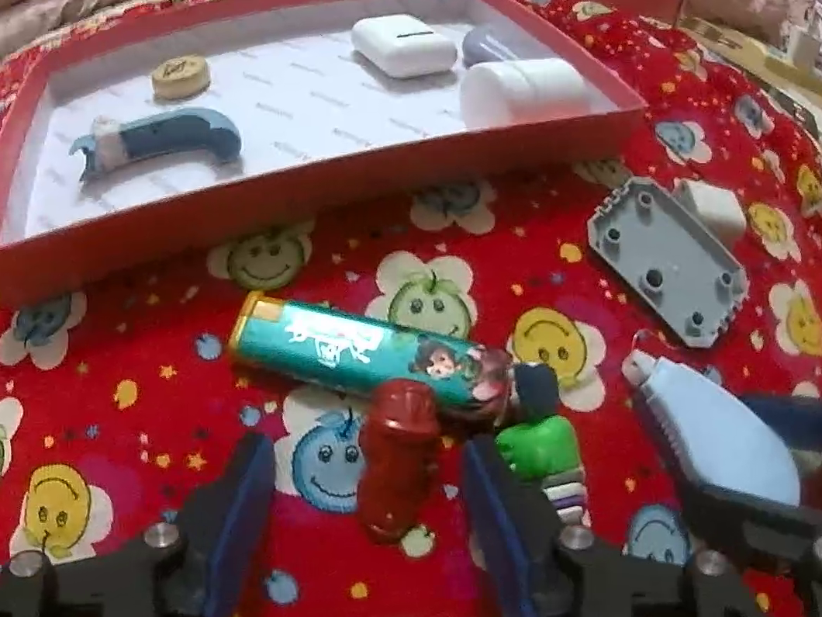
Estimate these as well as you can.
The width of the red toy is 2 centimeters.
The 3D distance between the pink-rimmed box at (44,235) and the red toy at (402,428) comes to 12 centimeters.
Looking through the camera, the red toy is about 11 centimeters away.
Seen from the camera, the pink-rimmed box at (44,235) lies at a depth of 12 centimeters.
